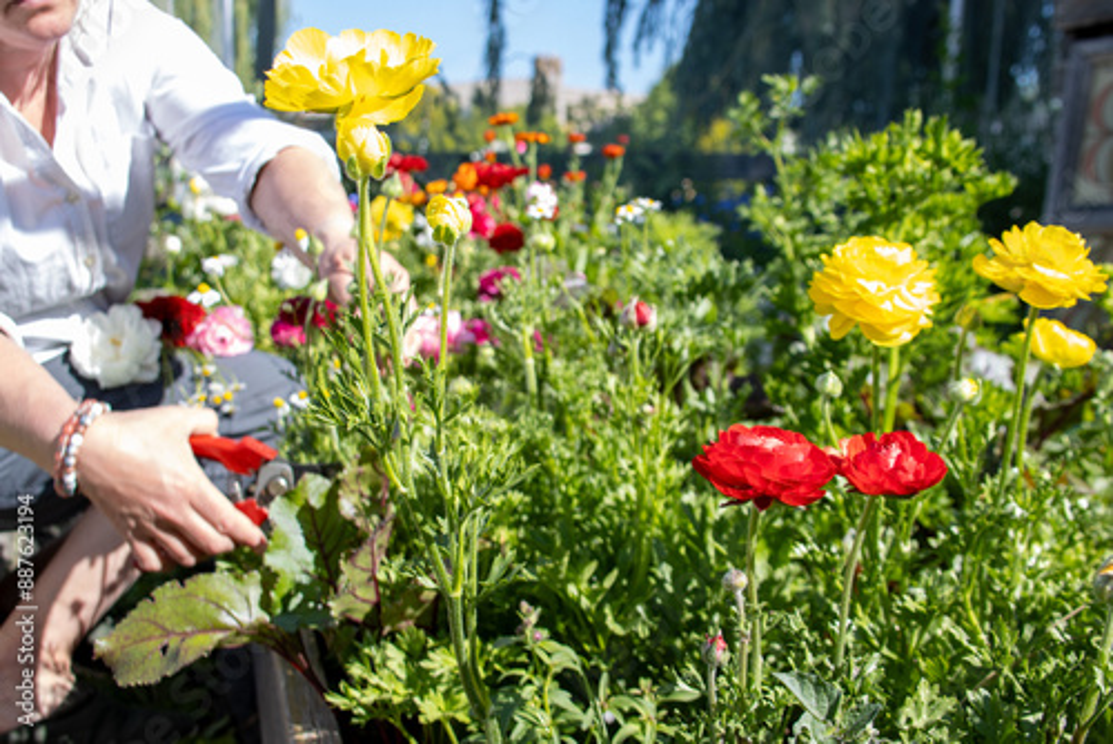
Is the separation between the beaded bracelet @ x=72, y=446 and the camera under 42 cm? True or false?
False
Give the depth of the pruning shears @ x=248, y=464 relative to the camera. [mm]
About 936 mm
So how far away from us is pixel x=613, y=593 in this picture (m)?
About 1.000 m
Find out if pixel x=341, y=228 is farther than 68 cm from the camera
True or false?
True
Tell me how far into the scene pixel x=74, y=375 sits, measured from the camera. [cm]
About 122.4 cm
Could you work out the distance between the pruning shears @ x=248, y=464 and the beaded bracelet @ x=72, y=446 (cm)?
About 13.9 cm
